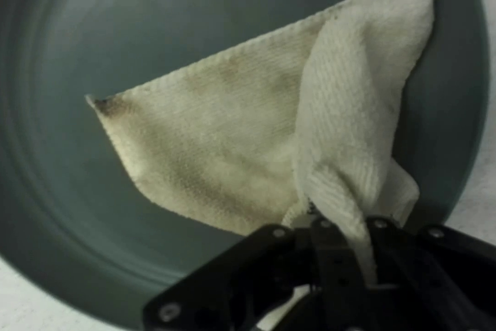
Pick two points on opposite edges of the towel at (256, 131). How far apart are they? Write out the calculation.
Physical span ≈ 15.0 cm
Edges: (98, 118), (393, 143)
Apparent span = sqrt((393 - 98)^2 + (143 - 118)^2) = 296 px
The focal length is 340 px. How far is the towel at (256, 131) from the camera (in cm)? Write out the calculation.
Distance = focal length * physical span / apparent span = 340 * 15.0 / 296 = 17.2 cm
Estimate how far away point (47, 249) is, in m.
0.201
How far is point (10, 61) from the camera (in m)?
0.171
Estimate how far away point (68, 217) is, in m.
0.206
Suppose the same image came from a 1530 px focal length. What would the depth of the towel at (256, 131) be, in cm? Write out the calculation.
Distance = focal length * physical span / apparent span = 1530 * 15.0 / 296 = 77.5 cm
